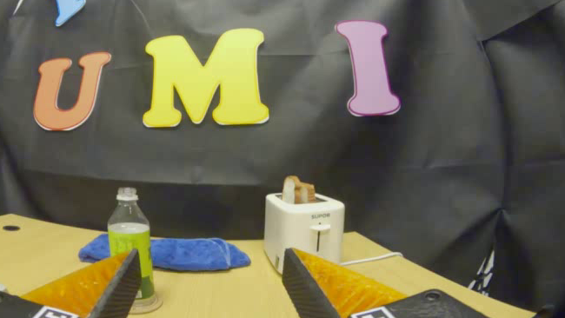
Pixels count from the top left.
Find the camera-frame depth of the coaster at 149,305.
~0.34 m
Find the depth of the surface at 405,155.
~0.69 m
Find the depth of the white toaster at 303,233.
~0.47 m
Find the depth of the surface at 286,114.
~0.70 m
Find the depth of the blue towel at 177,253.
~0.56 m
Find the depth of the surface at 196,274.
~0.49 m
